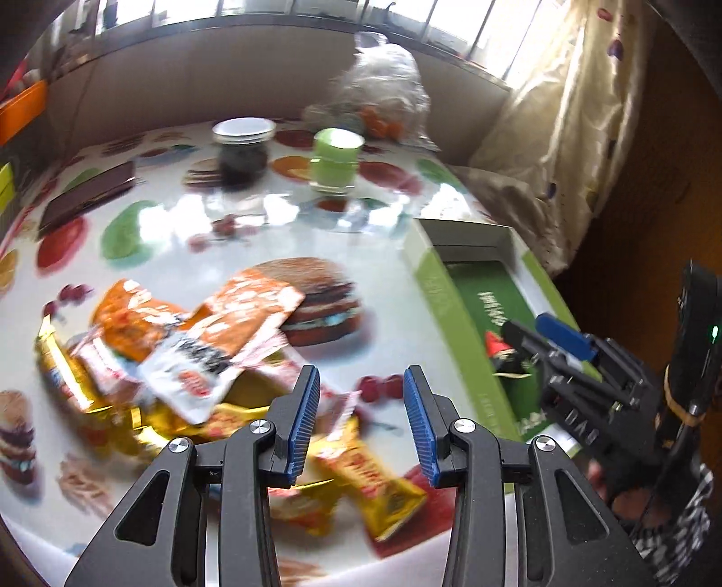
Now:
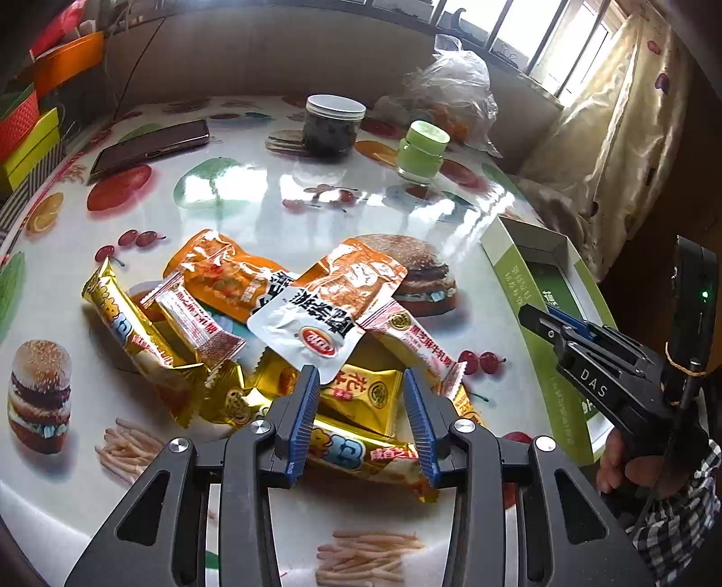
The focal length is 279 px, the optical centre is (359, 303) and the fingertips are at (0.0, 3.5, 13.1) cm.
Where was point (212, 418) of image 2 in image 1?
[126, 452]
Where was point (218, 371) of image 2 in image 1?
[123, 412]
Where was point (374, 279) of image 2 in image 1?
[258, 312]
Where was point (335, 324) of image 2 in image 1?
[210, 366]
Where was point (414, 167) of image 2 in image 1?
[328, 178]
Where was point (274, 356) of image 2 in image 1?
[160, 399]
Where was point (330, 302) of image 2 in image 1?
[209, 343]
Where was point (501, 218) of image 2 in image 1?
[419, 220]
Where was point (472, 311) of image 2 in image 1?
[379, 330]
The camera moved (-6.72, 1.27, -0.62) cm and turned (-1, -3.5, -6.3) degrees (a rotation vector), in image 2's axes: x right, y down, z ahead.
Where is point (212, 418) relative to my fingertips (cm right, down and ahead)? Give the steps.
In image 1: (126, 452)
Lens distortion: too large to triangulate
Estimated depth ~ 12.1 cm
Right of the camera ~ -7.6 cm
Down from the camera ~ 5.9 cm
From the fingertips = (right, down, depth) - fingertips = (-7.6, 5.9, 12.1) - (0.0, 3.5, 13.1) = (-7.6, 2.4, -1.0) cm
Between the fingers? no
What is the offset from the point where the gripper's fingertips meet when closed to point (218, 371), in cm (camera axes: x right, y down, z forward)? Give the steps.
In image 1: (123, 412)
Lens distortion: too large to triangulate
Estimated depth ~ 13.2 cm
Right of the camera ~ -7.5 cm
Down from the camera ~ 3.6 cm
From the fingertips = (right, down, depth) - fingertips = (-7.5, 3.6, 13.2) - (0.0, 3.5, 13.1) = (-7.5, 0.1, 0.1) cm
Between the fingers? no
